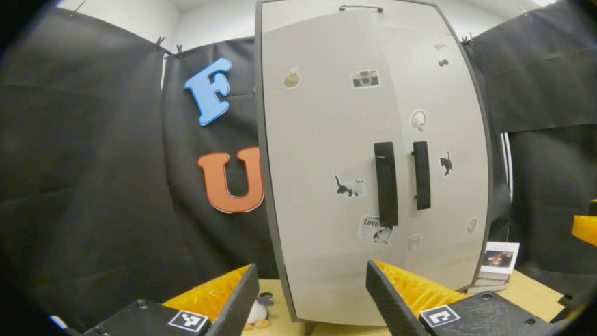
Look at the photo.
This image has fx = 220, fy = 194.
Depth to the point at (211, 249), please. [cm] 97.5
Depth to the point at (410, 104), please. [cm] 32.6
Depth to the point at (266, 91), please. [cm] 39.5
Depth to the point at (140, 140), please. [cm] 74.5
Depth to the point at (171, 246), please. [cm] 80.5
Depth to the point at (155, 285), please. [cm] 64.1
